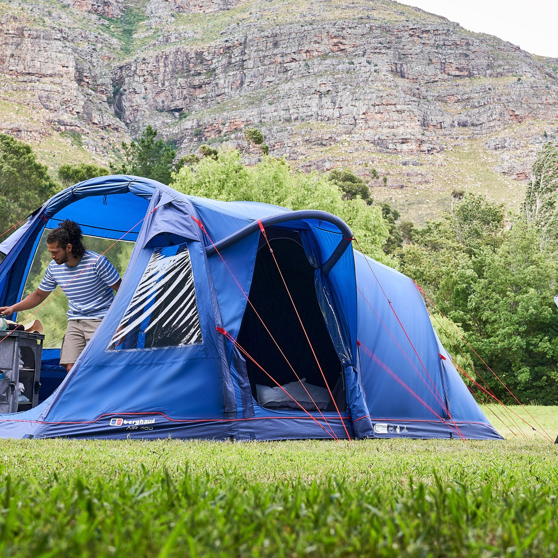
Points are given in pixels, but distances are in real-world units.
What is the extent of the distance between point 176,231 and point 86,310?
1.20 meters

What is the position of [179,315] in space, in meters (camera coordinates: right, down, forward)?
(-0.76, 0.28, 6.06)

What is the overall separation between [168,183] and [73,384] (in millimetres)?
27957

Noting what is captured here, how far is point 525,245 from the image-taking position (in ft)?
71.7

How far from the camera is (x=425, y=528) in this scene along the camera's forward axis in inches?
71.7

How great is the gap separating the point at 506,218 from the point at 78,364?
55.0 metres

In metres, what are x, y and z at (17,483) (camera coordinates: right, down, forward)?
(-0.77, 0.60, 2.43)

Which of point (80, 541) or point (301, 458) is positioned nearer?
point (80, 541)

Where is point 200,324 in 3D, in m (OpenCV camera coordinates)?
(-0.59, 0.34, 5.96)

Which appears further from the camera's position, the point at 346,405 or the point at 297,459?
the point at 346,405

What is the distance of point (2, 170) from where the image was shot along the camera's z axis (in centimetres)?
3088

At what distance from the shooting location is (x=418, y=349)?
23.5ft

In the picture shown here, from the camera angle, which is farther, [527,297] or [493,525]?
[527,297]

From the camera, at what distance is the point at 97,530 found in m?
1.74

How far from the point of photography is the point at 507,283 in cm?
1792

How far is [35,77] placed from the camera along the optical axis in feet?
264

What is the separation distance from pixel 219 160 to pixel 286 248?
1957 cm

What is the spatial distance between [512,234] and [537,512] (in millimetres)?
21654

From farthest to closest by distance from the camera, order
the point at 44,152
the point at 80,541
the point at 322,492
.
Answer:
the point at 44,152 → the point at 322,492 → the point at 80,541

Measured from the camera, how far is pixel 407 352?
23.2ft

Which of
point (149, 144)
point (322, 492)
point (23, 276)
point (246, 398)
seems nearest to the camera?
point (322, 492)

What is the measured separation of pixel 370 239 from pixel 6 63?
6413cm

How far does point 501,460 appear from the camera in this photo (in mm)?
3964
